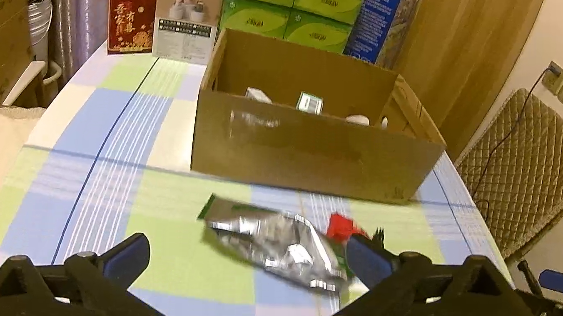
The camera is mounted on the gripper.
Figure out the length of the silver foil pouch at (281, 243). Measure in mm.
158 mm.
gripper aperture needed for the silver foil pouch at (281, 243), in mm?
68 mm.
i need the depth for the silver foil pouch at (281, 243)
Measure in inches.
12.8 in.
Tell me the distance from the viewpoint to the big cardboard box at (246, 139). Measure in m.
0.377 m.
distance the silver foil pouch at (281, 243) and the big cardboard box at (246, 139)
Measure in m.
0.131 m.
